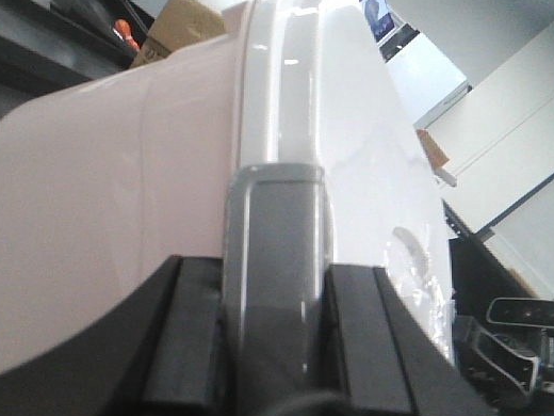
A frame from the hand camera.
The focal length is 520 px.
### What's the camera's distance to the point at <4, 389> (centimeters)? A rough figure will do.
7 centimeters

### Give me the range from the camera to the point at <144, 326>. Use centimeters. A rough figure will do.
9 centimeters

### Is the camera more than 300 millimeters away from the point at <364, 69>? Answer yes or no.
no

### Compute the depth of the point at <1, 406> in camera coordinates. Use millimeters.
62 millimeters

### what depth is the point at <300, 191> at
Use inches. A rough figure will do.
4 inches

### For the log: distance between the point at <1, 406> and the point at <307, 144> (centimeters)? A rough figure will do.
8 centimeters

